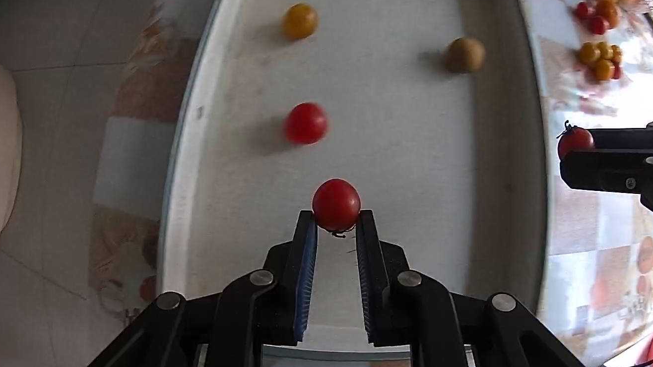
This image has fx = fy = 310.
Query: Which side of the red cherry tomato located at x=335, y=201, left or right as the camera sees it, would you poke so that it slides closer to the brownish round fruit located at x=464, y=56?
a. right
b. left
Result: b.
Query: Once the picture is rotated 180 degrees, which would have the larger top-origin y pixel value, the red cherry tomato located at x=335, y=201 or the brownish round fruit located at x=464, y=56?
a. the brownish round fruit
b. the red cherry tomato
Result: a.
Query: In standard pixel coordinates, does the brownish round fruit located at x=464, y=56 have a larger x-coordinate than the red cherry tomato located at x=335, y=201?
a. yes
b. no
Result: a.
